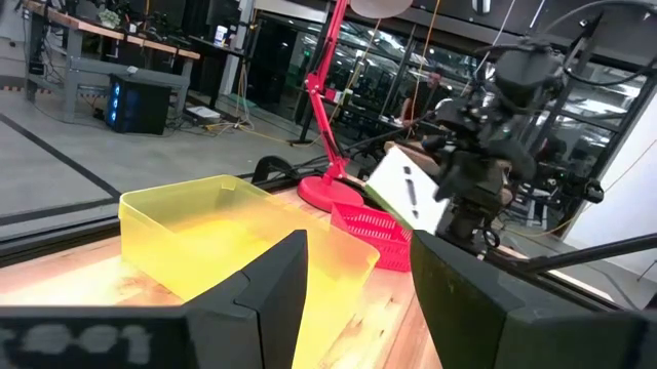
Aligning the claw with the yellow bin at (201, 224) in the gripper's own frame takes 18.6 cm left and 14.4 cm down.
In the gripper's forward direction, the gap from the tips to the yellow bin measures 30.8 cm.
